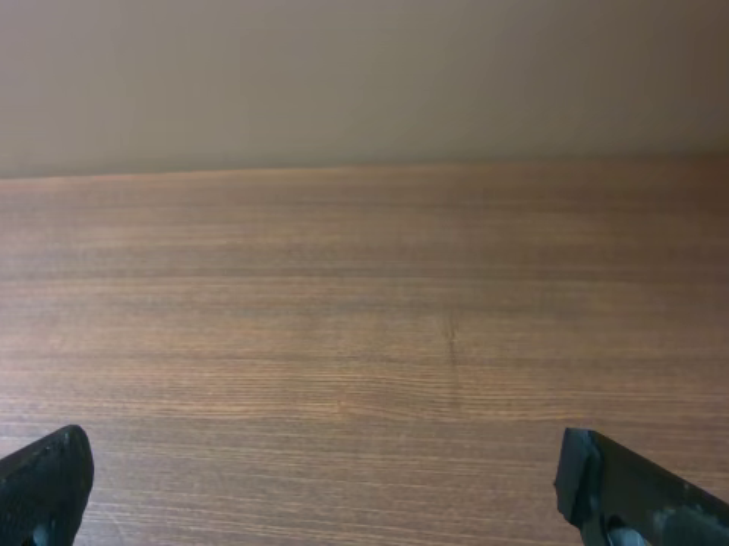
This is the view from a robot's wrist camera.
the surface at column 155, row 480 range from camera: 27.0 cm
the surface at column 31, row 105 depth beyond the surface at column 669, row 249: 12.1 cm
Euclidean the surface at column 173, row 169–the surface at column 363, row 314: 38.6 cm
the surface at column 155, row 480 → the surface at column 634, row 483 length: 26.4 cm
